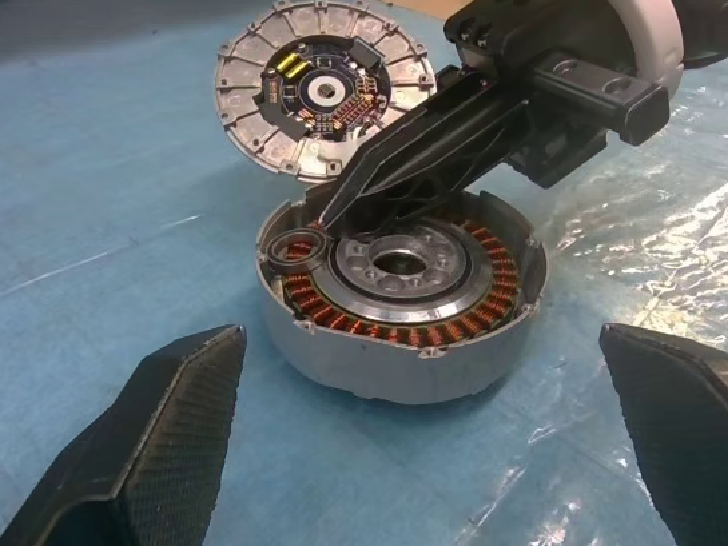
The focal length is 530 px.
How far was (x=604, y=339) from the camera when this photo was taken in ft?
0.328

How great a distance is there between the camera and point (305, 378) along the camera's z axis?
17.4 cm

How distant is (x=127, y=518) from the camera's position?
0.059 meters

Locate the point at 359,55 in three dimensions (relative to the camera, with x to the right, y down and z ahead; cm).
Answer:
(-0.2, -9.0, 22.1)

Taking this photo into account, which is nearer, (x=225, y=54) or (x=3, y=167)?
(x=225, y=54)

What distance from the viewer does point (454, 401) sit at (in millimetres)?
169

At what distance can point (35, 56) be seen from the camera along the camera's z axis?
0.418m

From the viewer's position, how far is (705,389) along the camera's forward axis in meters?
0.071

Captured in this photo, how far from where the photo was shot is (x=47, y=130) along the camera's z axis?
1.041ft

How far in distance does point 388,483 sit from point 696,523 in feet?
0.288

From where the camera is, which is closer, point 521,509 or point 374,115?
point 521,509

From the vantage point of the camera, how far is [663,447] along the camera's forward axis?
0.264ft

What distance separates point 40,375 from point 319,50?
0.534 ft

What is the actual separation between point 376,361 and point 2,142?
28.7cm

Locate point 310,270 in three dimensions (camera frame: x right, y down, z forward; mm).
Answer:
(-17, -1, 168)

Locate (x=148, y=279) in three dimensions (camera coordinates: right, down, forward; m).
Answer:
(-0.087, 0.003, 0.213)

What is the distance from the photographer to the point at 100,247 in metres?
0.229

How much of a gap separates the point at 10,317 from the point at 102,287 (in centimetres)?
3.4

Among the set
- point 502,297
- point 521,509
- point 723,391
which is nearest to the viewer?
point 723,391

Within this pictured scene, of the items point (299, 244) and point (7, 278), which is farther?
point (7, 278)

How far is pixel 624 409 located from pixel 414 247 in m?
0.094

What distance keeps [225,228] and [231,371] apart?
0.497ft

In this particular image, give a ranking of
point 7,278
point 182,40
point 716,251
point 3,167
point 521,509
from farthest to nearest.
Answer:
point 182,40 > point 3,167 > point 716,251 > point 7,278 > point 521,509
